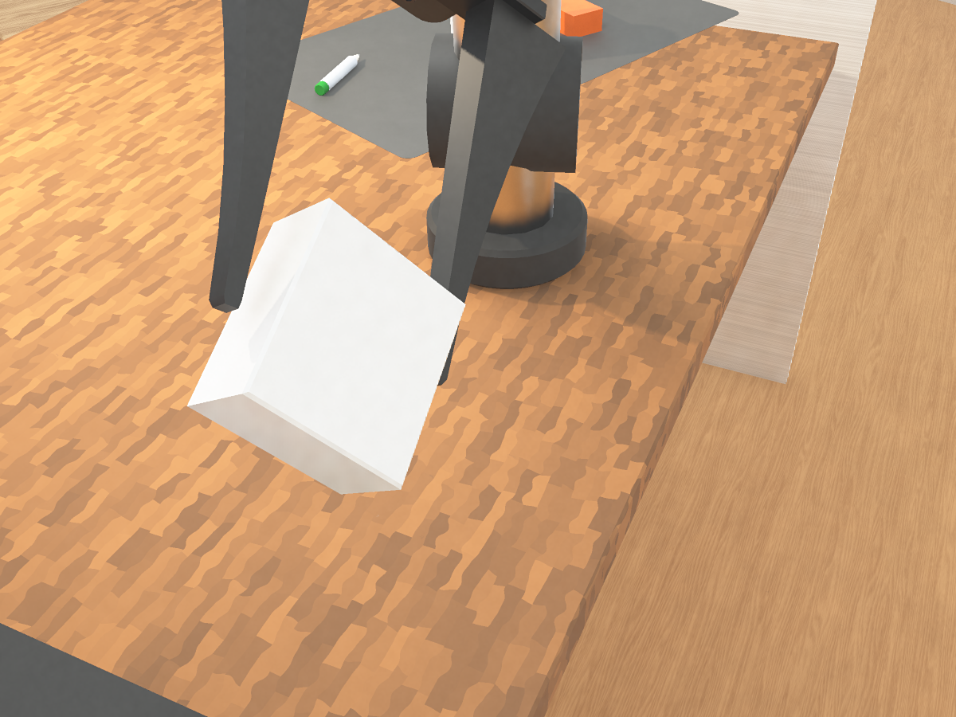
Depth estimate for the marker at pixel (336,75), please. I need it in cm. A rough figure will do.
Approximately 106 centimeters.
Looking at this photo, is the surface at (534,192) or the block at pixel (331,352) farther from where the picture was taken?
The surface at (534,192).
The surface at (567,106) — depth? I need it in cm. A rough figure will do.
Approximately 69 centimeters.
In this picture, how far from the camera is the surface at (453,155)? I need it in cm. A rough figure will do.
Approximately 28 centimeters.
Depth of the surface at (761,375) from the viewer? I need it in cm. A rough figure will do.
Approximately 188 centimeters.
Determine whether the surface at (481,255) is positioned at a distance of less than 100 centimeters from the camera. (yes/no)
Yes.
